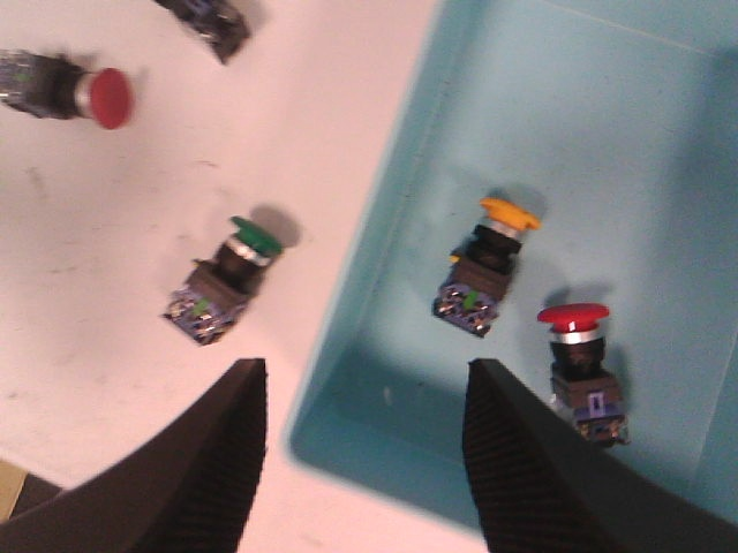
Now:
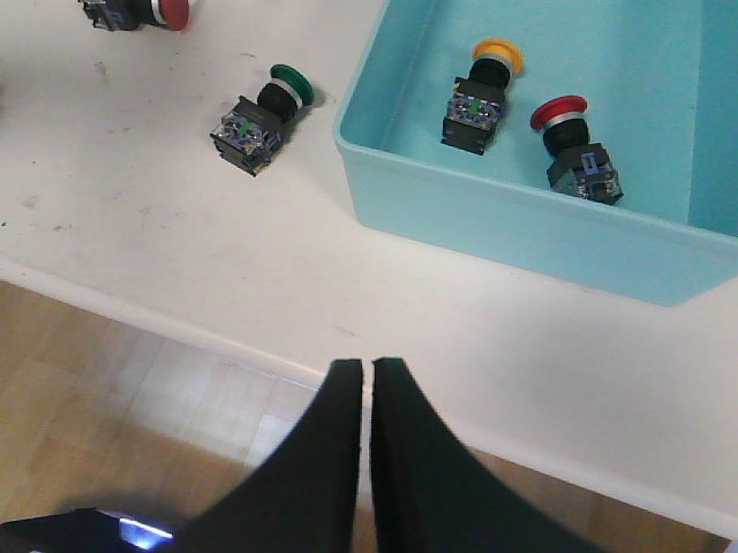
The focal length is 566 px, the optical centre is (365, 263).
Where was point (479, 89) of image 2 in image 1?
[477, 276]
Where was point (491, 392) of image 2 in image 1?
out of view
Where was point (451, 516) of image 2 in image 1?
on the gripper
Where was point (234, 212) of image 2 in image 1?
[196, 386]
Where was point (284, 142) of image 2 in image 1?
[249, 299]
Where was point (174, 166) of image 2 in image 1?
[128, 322]
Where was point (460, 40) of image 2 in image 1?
[469, 161]
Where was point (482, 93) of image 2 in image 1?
[481, 283]
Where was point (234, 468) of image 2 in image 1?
hidden
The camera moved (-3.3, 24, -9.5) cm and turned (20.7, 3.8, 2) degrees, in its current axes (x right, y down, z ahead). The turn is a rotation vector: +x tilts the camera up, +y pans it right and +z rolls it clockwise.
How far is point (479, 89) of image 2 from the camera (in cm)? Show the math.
In image 1: (477, 276)
Lens distortion: small
Corrected for the turn = (477, 276) rotated by (-20.7, -3.8, -2) degrees = (449, 487)
Disparity in y = 487 - 89 = 398 px
Pixels from centre = 487 - 263 = 224 px
Depth = (focal length · move down - pixels from centre · move ahead) / disparity = (566 · 24 - 224 · (-9.5)) / 398 = (13584 - (-2128)) / 398 = 15712 / 398 = 39.5 cm
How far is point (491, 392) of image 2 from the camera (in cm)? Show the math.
In image 1: out of view, so can't triangulate
Depth by eye ≈ 34.7 cm
